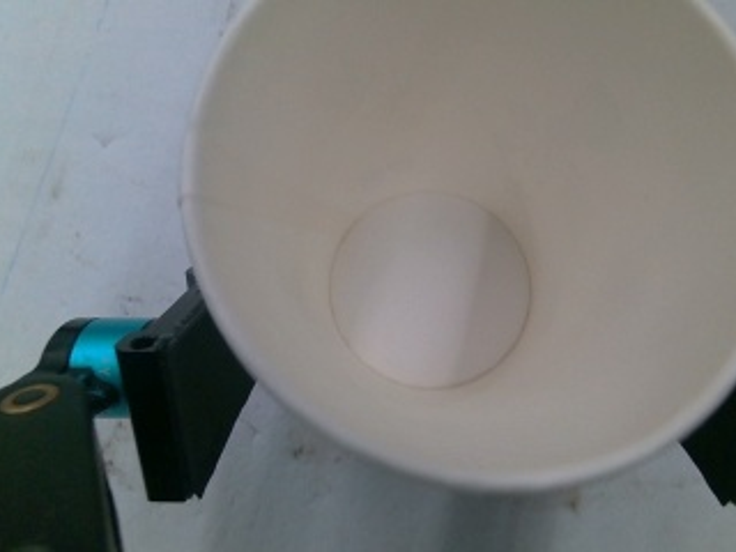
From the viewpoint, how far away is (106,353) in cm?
7.9

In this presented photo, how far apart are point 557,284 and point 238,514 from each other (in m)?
0.095

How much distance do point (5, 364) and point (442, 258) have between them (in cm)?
12.0

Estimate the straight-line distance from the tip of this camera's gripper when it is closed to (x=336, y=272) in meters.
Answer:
0.036

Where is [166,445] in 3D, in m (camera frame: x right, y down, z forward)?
(-0.030, 0.025, 0.075)

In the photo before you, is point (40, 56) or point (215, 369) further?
point (40, 56)

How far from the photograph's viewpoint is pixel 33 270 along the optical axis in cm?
14.2

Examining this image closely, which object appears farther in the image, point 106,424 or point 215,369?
point 106,424

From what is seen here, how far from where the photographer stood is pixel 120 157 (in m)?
0.148

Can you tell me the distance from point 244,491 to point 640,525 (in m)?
0.100

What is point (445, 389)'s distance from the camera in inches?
5.15

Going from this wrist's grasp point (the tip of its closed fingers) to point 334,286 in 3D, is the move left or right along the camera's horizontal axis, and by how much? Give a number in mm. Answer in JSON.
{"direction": "left", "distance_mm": 25}

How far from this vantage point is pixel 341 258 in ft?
0.456

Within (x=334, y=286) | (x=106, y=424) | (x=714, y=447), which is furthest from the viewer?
(x=334, y=286)

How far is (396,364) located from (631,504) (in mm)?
69

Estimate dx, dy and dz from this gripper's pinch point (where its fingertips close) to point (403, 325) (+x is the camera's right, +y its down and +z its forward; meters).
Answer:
(-0.006, 0.006, 0.022)

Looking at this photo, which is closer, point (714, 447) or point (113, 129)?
point (714, 447)

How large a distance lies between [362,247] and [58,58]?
110 mm

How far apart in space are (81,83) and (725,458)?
18.4 cm

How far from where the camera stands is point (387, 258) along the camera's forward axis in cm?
13.9

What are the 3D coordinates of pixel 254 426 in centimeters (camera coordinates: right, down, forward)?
(-2.9, 3.9, 13.0)

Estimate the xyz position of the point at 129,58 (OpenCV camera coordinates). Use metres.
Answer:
(-0.072, -0.066, 0.155)

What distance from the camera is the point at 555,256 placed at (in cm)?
10.5

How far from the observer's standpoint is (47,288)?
0.460 ft

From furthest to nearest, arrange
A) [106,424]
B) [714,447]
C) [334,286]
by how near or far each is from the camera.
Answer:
[334,286] > [106,424] > [714,447]

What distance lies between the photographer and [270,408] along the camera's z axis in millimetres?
132

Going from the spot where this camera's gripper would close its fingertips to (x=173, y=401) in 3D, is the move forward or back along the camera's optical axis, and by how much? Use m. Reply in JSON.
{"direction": "back", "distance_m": 0.039}
